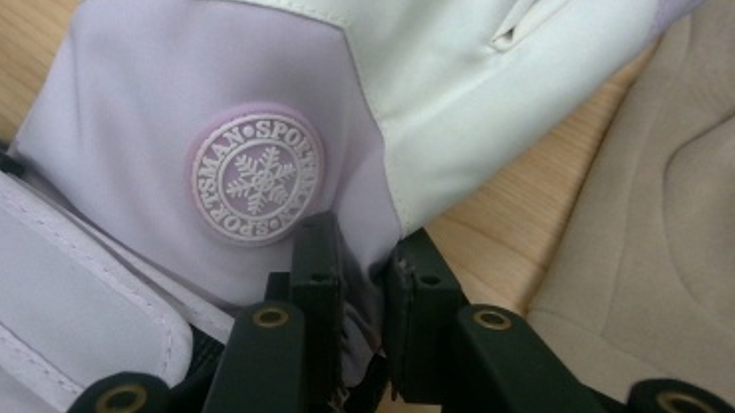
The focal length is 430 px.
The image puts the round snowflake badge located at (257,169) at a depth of 82 mm.
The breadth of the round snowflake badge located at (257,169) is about 26 mm.
